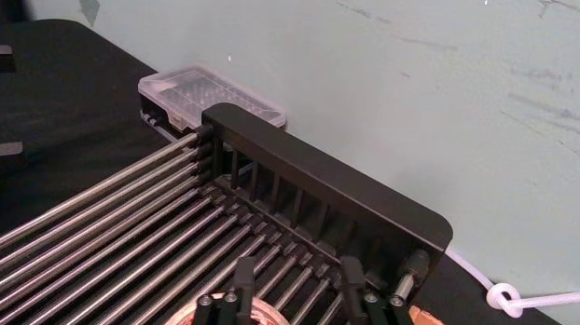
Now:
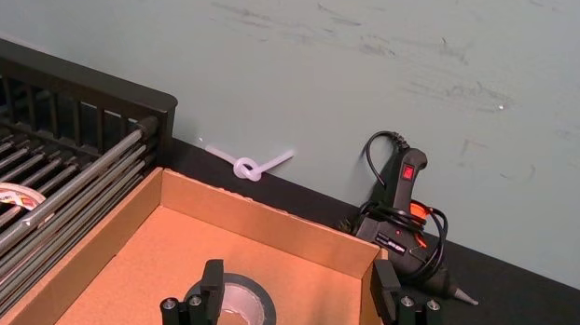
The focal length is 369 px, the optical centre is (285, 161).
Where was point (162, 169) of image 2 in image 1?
[419, 312]
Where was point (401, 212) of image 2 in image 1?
out of view
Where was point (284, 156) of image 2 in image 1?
[566, 299]
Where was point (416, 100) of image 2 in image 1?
out of view
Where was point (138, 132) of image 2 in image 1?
[410, 278]
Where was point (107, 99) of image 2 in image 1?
[367, 214]
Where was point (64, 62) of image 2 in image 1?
[316, 152]
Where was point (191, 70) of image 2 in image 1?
[451, 164]
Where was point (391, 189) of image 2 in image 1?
out of view
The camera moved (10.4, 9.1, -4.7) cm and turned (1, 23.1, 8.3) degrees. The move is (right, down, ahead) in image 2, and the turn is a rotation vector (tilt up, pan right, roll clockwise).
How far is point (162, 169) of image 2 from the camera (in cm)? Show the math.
Match in image 1: (419, 312)
Lens distortion: small
With the camera's turn undone = (419, 312) rotated by (-1, -23.1, -8.3) degrees = (285, 300)
Shift in y = 300 - 169 = 131 px
Pixels from centre = 300 - 161 = 139 px
Depth = (focal length * move down - pixels from centre * move ahead) / shift = (369 * 9.1 - 139 * (-4.7)) / 131 = (3357.9 - (-653.3)) / 131 = 4011.2 / 131 = 30.6 cm
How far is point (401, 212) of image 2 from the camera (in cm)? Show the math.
Match in image 1: out of view, so can't triangulate
Estimated depth: about 30.7 cm
